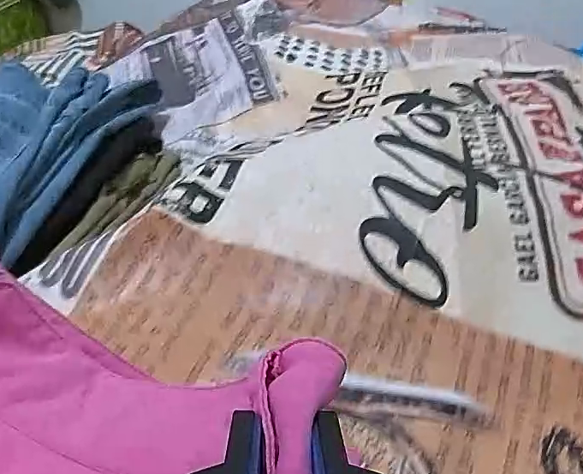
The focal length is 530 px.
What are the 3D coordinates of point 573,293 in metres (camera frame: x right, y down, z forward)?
(0.162, 0.028, 0.272)

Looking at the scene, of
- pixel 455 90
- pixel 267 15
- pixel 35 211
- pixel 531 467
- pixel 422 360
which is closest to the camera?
pixel 531 467

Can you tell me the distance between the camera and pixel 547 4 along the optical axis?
48.94 inches

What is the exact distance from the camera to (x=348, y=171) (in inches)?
12.97

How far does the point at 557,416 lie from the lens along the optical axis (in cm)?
22.5

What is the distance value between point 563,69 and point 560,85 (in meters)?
0.049

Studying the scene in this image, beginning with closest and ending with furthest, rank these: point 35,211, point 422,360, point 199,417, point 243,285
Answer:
point 199,417 → point 422,360 → point 243,285 → point 35,211

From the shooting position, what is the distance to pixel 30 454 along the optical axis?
14.3 centimetres

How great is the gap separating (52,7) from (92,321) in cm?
169.4

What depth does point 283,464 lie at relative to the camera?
10.5cm

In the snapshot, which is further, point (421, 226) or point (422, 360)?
point (421, 226)

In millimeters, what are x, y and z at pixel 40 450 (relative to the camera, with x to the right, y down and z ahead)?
(-80, 66, 144)

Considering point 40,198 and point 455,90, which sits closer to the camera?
point 40,198

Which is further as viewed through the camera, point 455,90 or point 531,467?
point 455,90

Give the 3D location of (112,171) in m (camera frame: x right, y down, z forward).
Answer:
(-0.148, -0.057, 0.422)

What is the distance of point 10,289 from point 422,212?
22.6cm

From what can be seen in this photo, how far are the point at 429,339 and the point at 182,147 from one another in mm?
339

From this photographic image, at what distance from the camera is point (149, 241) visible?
29.9cm

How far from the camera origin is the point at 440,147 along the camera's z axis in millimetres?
351

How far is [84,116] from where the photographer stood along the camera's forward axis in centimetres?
42.7

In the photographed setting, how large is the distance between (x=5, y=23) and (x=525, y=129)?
1.637 metres

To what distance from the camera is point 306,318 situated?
26.8cm

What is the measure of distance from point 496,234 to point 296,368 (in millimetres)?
207
